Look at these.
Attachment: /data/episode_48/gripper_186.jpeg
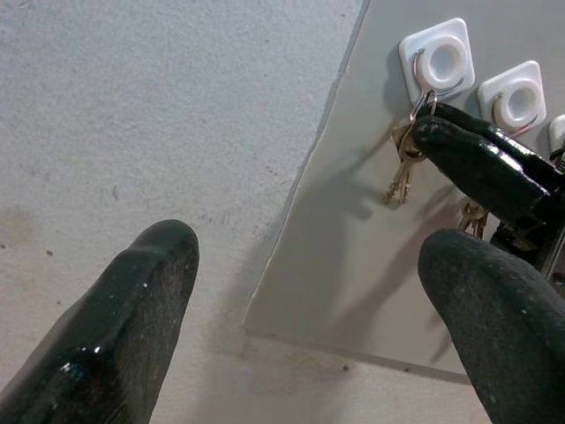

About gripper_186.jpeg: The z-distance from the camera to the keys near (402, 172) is 221 millimetres.
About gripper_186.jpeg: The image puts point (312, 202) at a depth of 224 millimetres.
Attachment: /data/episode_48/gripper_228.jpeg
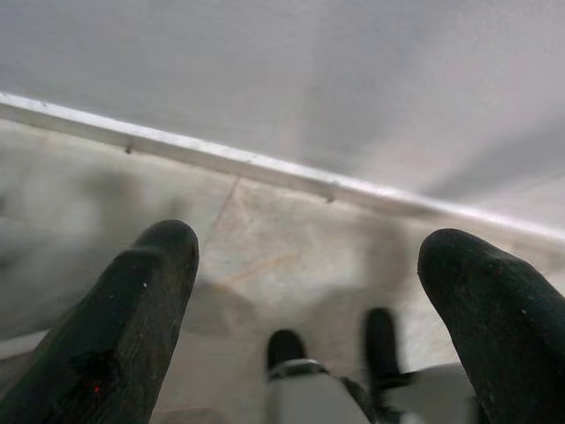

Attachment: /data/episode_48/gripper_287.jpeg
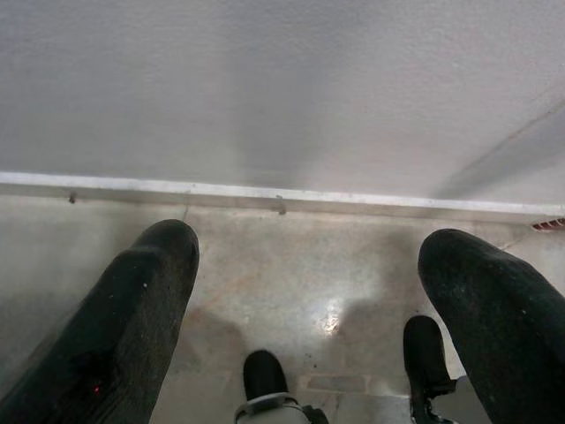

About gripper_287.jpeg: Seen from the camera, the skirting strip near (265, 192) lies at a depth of 599 millimetres.
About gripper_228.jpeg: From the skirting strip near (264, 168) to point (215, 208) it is 128 millimetres.
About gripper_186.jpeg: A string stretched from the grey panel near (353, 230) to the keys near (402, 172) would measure 48 millimetres.
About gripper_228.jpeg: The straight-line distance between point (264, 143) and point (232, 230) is 195 millimetres.
